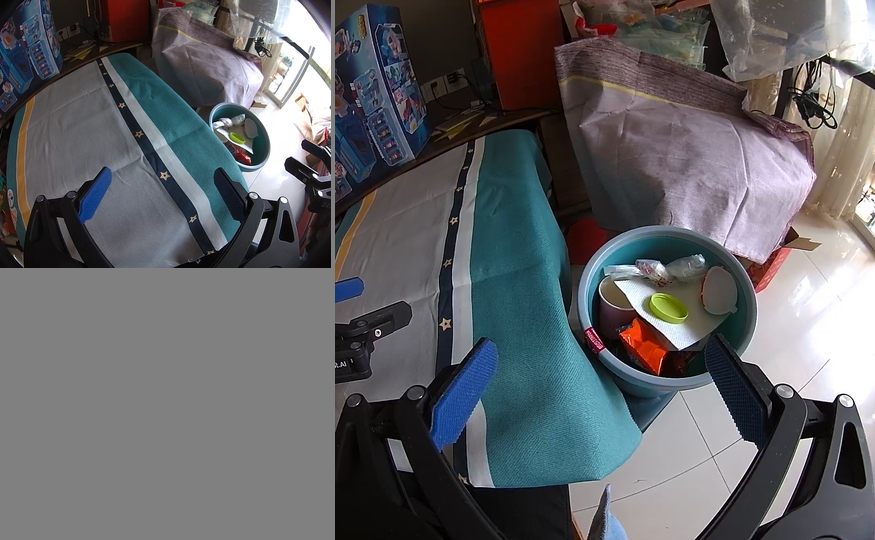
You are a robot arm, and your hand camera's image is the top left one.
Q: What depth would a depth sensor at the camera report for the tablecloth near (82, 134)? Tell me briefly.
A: Close to 23.1 centimeters.
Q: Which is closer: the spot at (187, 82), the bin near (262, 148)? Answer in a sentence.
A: The bin near (262, 148) is the nearer one.
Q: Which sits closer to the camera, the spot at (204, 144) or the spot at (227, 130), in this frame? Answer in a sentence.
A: The spot at (204, 144) is closest.
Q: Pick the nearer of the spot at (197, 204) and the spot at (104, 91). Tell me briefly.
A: The spot at (197, 204), by the look of it.
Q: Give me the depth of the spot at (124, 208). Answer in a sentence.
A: That's 16.4 centimeters.
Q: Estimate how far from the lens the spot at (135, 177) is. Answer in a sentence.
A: It's about 19.3 centimeters away.
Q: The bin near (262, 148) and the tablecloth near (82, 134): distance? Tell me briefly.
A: About 50.2 centimeters.
